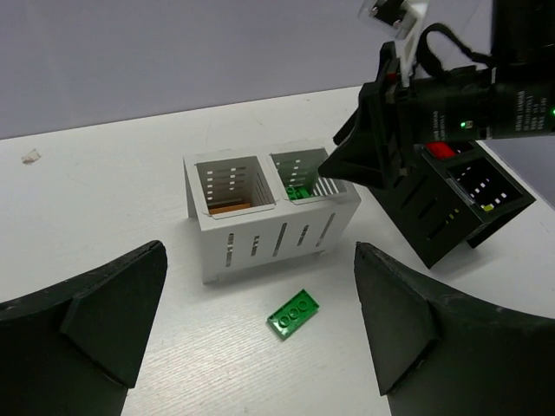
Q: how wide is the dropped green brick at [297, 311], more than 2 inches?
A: no
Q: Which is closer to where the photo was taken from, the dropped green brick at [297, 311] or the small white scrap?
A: the dropped green brick
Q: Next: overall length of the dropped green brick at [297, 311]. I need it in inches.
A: 2.6 inches
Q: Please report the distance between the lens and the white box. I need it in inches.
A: 15.4 inches
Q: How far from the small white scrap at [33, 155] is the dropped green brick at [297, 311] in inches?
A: 18.3 inches
